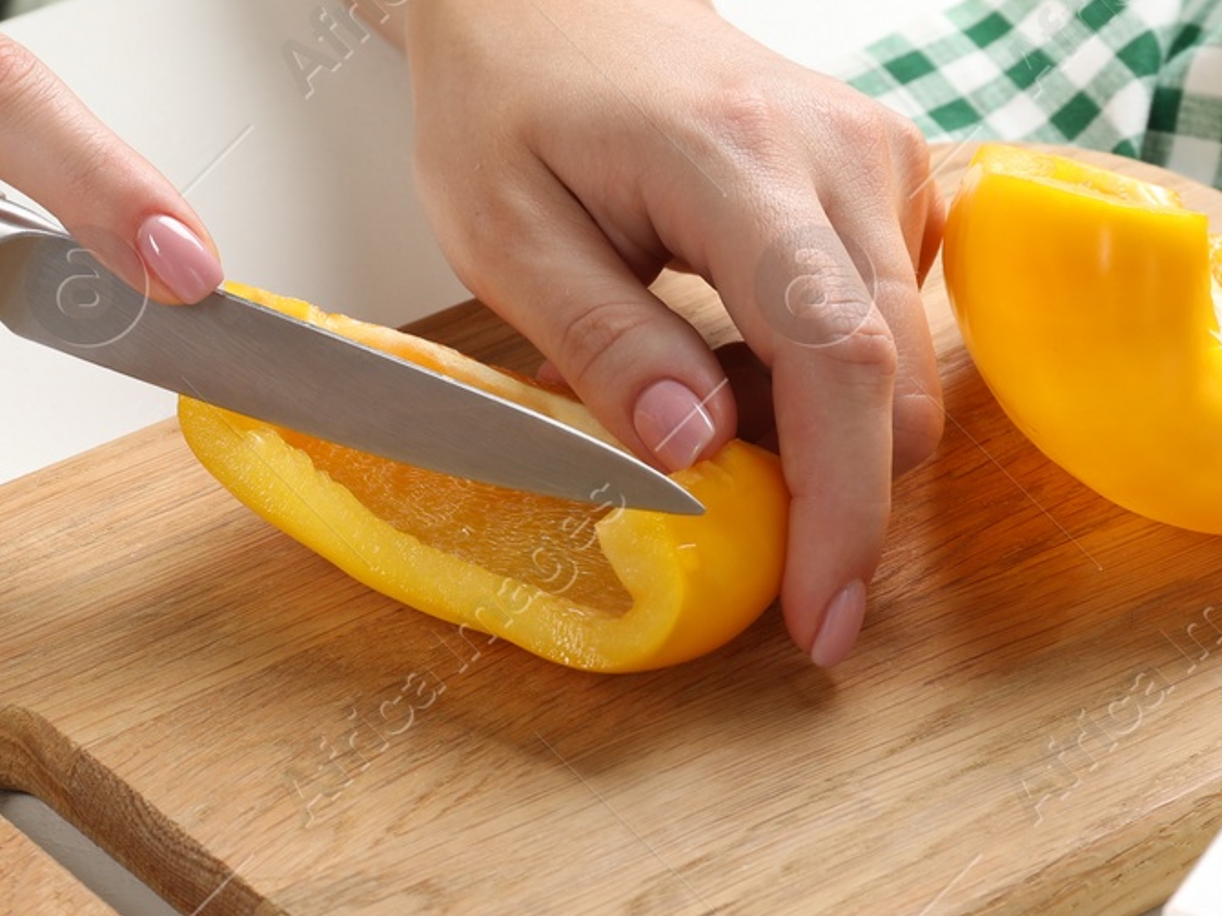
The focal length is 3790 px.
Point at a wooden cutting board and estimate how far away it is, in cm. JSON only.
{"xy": [510, 802], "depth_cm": 54.2}
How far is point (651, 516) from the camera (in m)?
0.56
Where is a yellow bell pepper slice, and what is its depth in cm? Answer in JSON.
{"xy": [510, 530], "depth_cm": 58.1}
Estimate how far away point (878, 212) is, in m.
0.59
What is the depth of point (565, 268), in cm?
58.9
